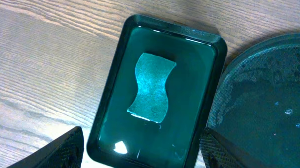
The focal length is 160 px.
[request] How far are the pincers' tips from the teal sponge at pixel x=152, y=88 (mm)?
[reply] 196 millimetres
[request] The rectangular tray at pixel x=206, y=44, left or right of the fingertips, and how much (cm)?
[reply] right 12.5 centimetres
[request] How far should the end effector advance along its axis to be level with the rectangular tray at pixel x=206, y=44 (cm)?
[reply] 23.9 centimetres
